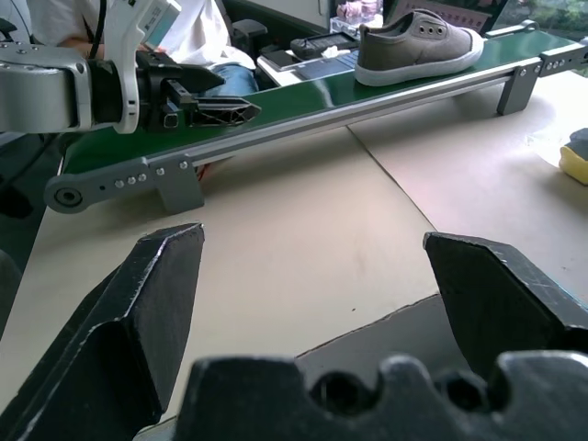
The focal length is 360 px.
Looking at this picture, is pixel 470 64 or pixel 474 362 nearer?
pixel 474 362

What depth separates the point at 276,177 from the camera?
17.04 inches

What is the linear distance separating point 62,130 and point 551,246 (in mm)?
423

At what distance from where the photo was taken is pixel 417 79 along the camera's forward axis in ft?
1.435

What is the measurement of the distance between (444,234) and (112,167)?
326mm

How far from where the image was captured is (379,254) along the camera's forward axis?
337 mm

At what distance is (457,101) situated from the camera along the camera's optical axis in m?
0.533

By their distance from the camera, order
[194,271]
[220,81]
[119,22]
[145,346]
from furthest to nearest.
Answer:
[220,81] > [119,22] > [194,271] > [145,346]

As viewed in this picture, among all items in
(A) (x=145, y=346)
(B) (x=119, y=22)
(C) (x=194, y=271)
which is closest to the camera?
(A) (x=145, y=346)

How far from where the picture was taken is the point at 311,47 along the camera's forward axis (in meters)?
1.007

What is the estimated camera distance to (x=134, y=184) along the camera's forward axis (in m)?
0.354

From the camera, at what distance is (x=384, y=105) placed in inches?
16.39

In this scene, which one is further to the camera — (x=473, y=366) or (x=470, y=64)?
(x=470, y=64)

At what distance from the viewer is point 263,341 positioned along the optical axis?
0.280m

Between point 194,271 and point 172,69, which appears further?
point 172,69

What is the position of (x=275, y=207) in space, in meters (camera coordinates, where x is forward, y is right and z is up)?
(0.395, -0.017, 0.013)

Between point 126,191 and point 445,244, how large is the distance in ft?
1.086

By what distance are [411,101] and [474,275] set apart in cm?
39.4

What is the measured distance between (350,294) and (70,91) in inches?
10.61

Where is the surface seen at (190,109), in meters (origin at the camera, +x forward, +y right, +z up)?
(0.316, -0.087, 0.095)

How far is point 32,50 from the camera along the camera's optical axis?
0.271 meters

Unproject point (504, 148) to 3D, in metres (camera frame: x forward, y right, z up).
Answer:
(0.442, 0.261, 0.087)
